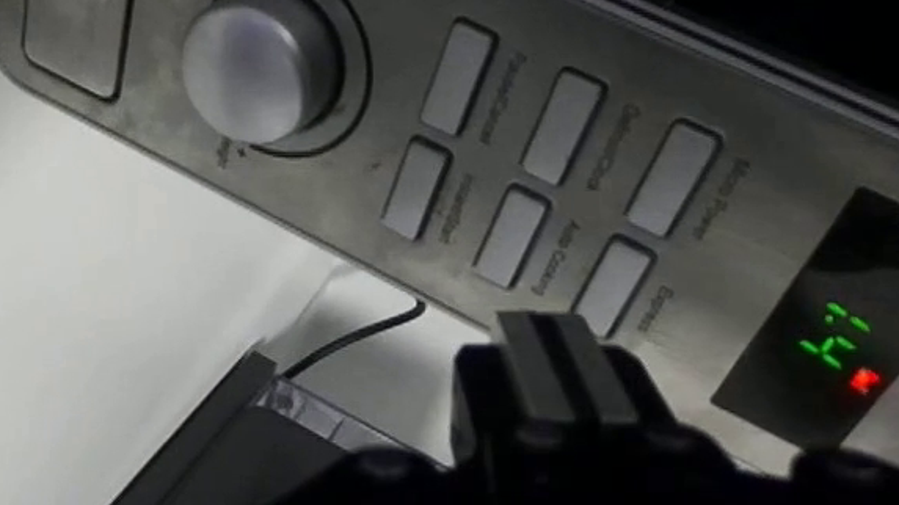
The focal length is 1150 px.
Direction check: does moving the round knob to the display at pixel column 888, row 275 mean going left or right in the image?
Right
Does the round knob need to move down or up in the image so that it reaches the display?
Down
if the fingers only open to 17 millimetres, is the round knob narrow enough for them?
No
